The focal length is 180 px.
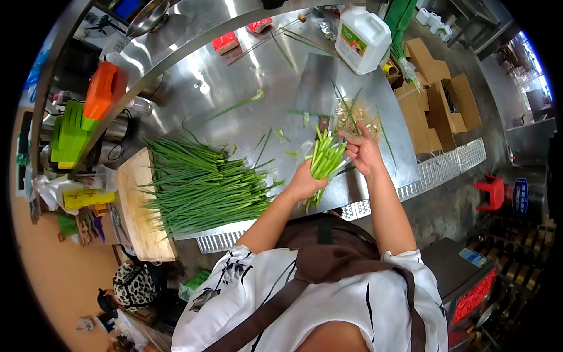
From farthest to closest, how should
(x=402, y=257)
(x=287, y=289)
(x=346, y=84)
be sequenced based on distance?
(x=346, y=84), (x=402, y=257), (x=287, y=289)

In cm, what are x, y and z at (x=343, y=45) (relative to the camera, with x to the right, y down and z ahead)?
(17.4, -39.6, 41.9)

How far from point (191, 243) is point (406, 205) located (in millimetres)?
1943

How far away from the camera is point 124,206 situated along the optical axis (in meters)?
0.61

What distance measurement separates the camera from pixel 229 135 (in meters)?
0.55

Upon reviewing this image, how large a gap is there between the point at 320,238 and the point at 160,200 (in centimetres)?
60.1

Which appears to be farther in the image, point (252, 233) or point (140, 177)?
point (140, 177)

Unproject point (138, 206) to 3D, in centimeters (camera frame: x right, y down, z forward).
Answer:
(-64.6, 12.9, 59.8)

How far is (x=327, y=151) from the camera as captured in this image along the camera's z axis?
398 mm

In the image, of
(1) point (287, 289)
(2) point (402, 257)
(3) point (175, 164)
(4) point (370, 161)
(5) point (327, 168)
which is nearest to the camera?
(1) point (287, 289)

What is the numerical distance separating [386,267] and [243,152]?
484 millimetres

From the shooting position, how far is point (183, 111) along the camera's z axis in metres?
0.58

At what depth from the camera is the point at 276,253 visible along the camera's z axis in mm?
276

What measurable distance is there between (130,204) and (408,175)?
1.12 metres

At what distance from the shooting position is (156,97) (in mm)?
645

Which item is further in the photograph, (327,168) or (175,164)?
(175,164)

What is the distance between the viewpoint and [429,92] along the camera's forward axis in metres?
0.90

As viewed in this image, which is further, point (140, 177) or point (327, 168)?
point (140, 177)

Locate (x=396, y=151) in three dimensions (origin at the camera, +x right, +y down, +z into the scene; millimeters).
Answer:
(341, -78, 477)

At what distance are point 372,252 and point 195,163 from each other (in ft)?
1.92

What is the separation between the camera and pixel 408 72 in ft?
3.04

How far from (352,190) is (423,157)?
1.17 meters

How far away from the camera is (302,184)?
41.9 centimetres
